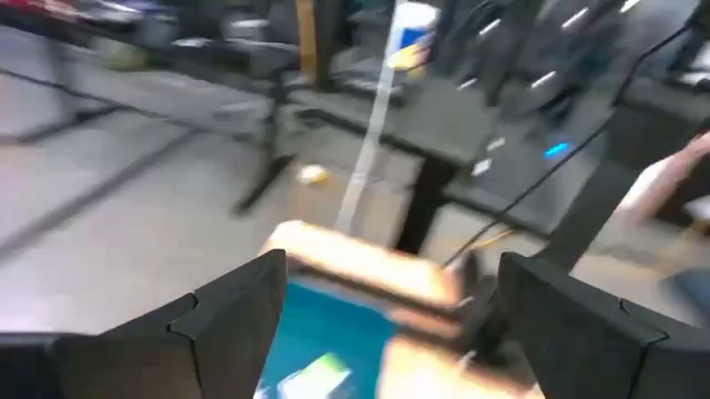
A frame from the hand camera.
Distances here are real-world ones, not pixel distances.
Going straight from the spot at pixel <247, 32> to the spot at pixel <421, 175> covers 64 inches.
Going straight from the spot at pixel <630, 248> to the spot at pixel <367, 375> covers 107 inches.
Going straight from the spot at pixel <682, 338> to the spot at pixel <322, 360> covers 17 inches.
From the lens, the spot at pixel <630, 248> is about 97 inches away.
When the spot at pixel <367, 375> and the spot at pixel <625, 255> are compared by distance to the camera, the closer is the spot at pixel <367, 375>.
